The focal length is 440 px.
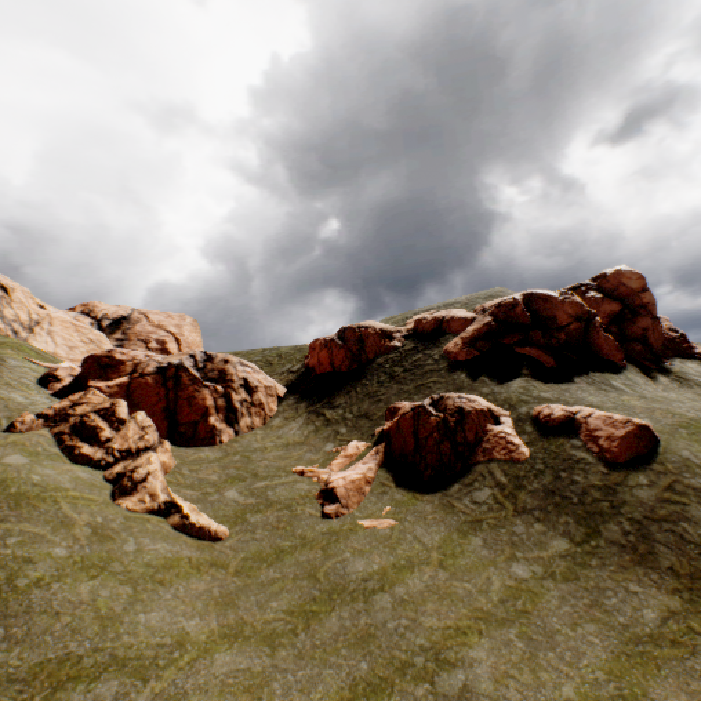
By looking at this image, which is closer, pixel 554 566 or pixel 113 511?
pixel 554 566

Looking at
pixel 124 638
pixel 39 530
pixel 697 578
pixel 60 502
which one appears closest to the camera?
pixel 124 638

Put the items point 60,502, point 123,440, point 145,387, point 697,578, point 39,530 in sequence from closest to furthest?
point 697,578, point 39,530, point 60,502, point 123,440, point 145,387

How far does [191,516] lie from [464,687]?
36.3 ft

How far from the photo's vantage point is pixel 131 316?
61802 millimetres

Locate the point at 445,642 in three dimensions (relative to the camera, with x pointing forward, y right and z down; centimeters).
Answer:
(1239, 262, 793)

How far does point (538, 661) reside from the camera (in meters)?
11.6

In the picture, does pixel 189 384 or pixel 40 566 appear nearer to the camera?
pixel 40 566

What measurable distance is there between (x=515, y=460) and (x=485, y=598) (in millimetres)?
7103

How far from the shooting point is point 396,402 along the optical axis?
25.2 m

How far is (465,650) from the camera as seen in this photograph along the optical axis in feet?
39.7

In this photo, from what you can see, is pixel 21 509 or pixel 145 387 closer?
pixel 21 509

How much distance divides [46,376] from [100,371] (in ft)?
13.3

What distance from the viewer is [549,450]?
1939cm

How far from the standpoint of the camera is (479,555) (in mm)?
15740

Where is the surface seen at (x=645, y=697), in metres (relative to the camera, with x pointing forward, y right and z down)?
(10.51, 6.96, 8.14)

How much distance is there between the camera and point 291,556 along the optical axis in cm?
1640

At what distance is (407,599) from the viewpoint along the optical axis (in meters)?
14.0

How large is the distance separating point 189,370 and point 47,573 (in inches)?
627

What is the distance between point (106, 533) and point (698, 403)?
29.9m

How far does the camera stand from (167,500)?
720 inches

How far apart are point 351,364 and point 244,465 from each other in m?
12.3

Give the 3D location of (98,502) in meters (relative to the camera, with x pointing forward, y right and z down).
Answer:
(16.99, -9.13, 5.53)
